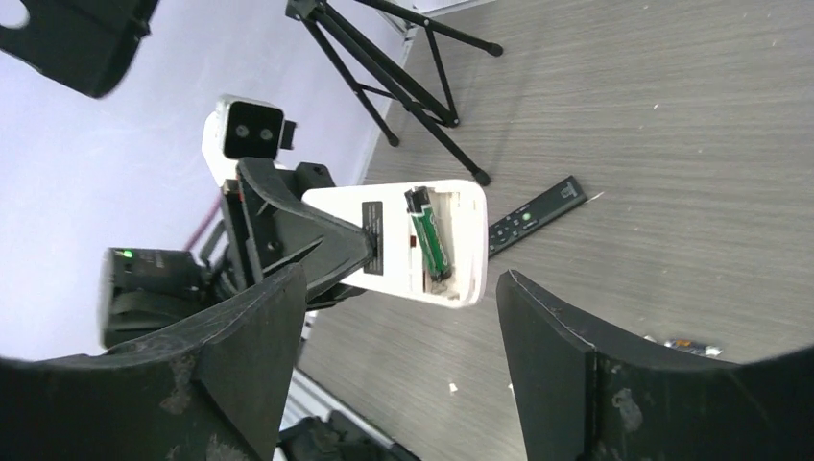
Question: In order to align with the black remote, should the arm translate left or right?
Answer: Hmm, right.

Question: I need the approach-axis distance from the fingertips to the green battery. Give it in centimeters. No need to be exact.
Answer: The green battery: 4cm.

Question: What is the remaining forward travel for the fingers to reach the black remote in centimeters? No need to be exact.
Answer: Approx. 27cm.

